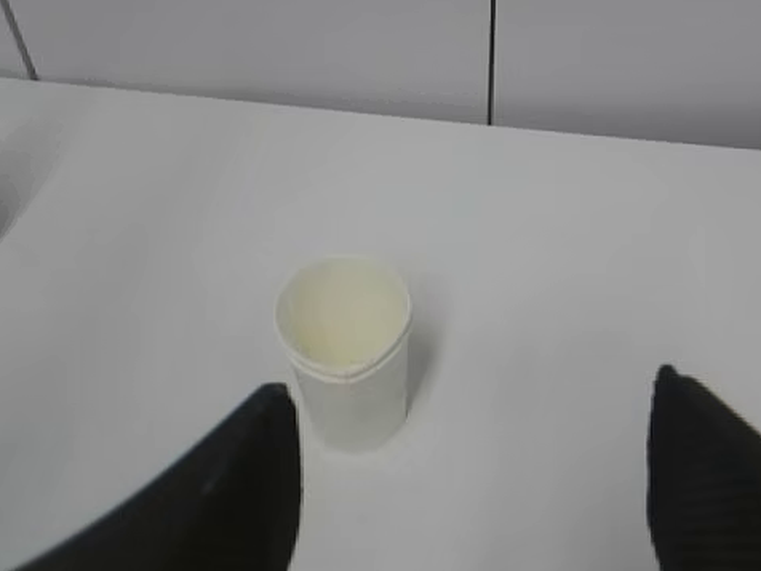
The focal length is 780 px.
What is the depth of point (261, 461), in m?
0.105
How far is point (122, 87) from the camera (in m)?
0.697
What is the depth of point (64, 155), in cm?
61.7
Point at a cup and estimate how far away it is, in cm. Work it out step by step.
Position in the image: (344, 306)
Endpoints: (343, 256), (343, 450)
Size in pixels = 450 - 256 = 194 px
True size ≈ 10.4 cm
Depth = focal length * true size / size in pixels = 780 * 10.4 / 194 = 41.8 cm
